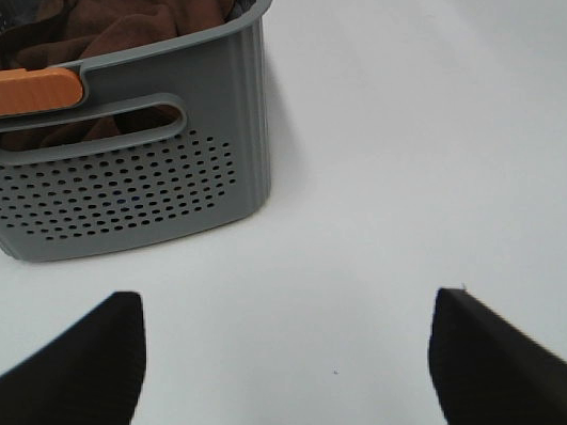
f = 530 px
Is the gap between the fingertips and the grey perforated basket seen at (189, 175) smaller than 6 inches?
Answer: Nope.
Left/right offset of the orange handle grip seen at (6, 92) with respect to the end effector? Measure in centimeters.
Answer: About 14.6 centimeters left, I think.
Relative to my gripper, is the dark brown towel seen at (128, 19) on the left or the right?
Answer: The answer is left.
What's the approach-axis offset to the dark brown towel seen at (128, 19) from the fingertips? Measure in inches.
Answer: Close to 13.6 inches.
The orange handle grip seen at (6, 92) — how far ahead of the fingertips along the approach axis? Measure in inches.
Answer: It's 7.2 inches.
